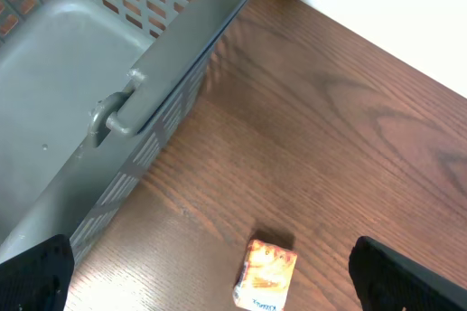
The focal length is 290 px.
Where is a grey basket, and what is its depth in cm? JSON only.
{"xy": [37, 155], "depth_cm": 35.9}
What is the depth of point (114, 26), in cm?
39.9
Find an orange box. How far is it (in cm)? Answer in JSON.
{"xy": [262, 287], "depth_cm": 32.2}
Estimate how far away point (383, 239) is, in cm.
37.3
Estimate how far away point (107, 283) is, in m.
0.343
